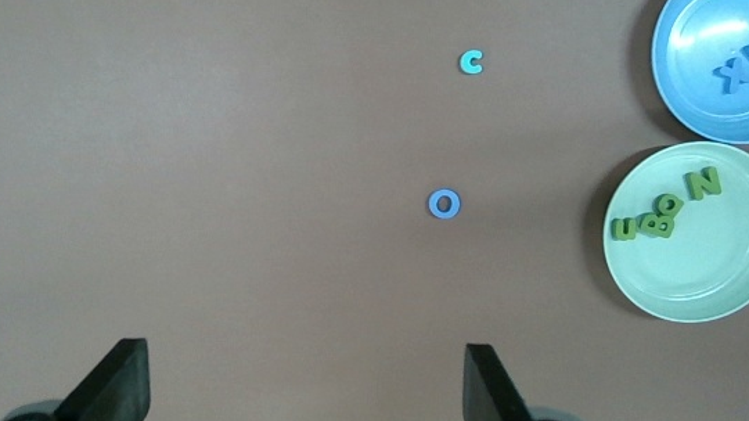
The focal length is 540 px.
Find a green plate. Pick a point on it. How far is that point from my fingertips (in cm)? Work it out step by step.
Where the fingertips would meet: at (307, 369), depth ≈ 16.4 cm
Green plate: at (691, 258), depth ≈ 59.1 cm
Ahead = object depth - fingertip depth = 59.1 - 16.4 = 42.7 cm
Right of the fingertips ≈ 40.0 cm
Down from the fingertips ≈ 3.9 cm
Straight-line distance = √(ahead² + right² + down²) = √(42.7² + 40.0² + 3.9²) = 58.6 cm
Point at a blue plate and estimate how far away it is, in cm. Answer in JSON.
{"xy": [716, 36], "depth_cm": 56.6}
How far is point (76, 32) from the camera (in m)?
0.583
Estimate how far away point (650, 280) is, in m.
0.592
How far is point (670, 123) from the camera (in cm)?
58.3
